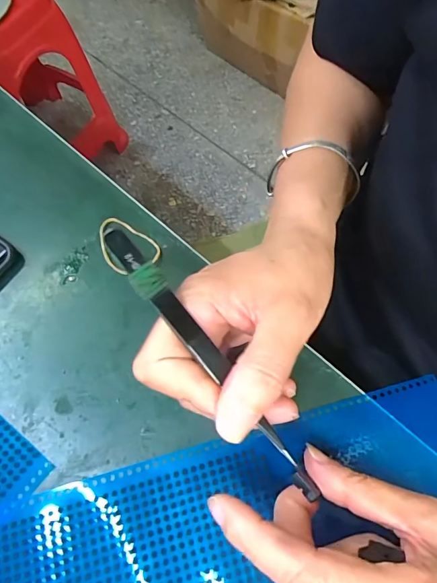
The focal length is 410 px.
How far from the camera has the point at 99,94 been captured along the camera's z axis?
3.645 ft

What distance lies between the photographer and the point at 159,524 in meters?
0.211

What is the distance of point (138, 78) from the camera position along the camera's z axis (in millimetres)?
1384

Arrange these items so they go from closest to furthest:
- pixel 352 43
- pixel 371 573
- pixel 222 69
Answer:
pixel 371 573, pixel 352 43, pixel 222 69

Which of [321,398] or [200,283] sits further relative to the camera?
[321,398]

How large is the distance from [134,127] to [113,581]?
4.293ft

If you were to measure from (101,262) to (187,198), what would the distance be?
0.957 metres

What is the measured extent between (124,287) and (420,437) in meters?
0.196

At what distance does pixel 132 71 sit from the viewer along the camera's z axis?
1409 mm

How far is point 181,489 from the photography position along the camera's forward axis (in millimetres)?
218

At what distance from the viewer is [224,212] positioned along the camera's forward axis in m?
1.177

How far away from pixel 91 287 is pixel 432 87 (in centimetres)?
21.9

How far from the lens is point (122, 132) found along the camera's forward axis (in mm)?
1283

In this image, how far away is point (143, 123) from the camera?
1.309 meters

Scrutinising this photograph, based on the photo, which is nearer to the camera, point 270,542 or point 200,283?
point 270,542

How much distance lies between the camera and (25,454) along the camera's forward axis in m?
0.223

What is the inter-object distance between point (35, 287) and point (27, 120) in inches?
5.57

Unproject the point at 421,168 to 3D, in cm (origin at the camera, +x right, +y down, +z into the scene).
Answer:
(10.8, -6.5, 21.5)

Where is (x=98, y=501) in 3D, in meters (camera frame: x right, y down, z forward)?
(-0.064, 0.112, 0.216)

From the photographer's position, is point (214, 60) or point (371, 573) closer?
point (371, 573)

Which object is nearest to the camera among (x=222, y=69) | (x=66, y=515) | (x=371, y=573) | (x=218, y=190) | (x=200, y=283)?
(x=371, y=573)

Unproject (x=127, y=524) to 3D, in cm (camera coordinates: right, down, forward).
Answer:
(-4.7, 12.1, 21.1)

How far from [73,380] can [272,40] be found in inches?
48.29
